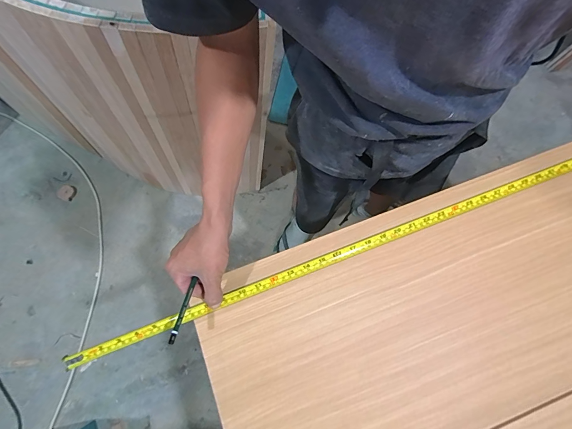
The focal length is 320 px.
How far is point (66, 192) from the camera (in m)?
1.351
